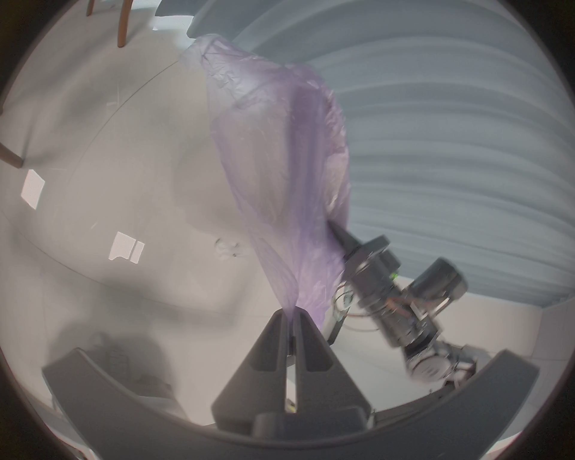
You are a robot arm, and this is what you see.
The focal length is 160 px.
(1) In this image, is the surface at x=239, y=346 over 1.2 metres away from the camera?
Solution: No.
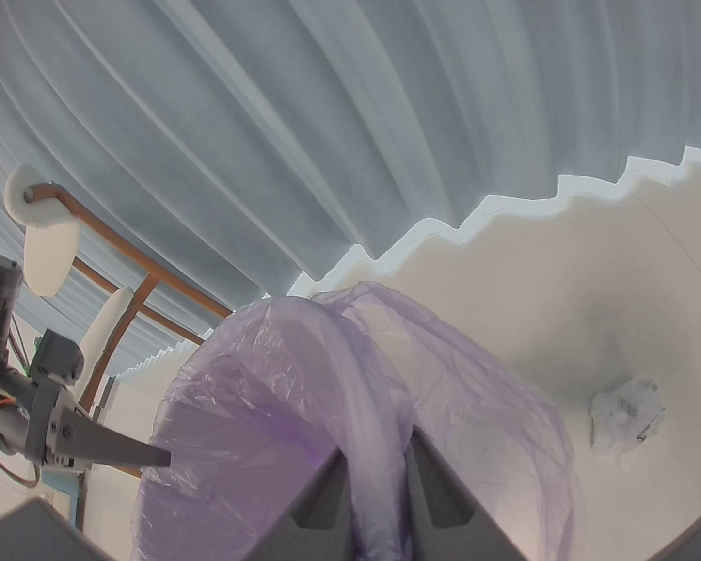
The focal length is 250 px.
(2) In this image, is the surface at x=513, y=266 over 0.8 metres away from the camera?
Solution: No.
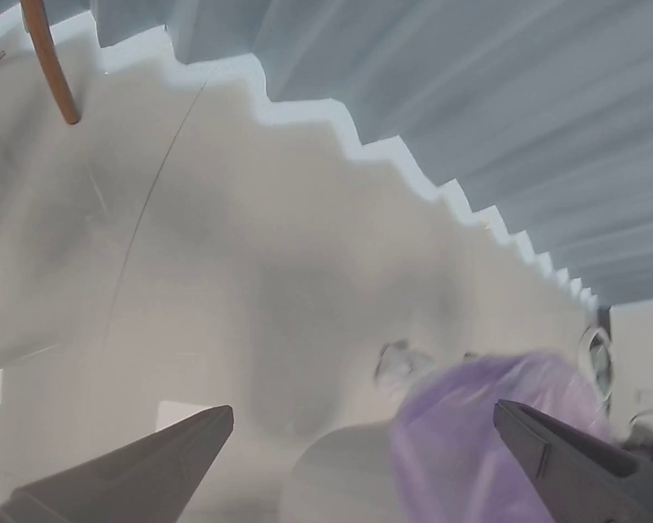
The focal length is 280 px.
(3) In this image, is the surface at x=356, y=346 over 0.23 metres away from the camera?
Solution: Yes.
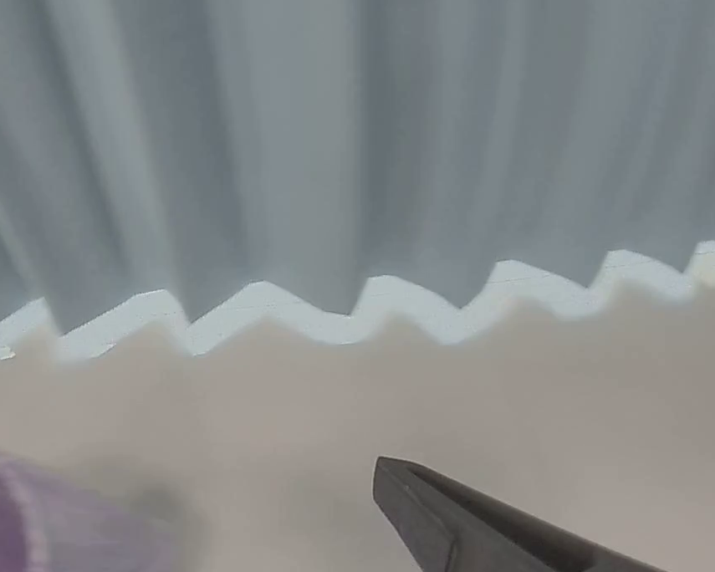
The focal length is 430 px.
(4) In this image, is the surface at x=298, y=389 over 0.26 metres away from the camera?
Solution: Yes.
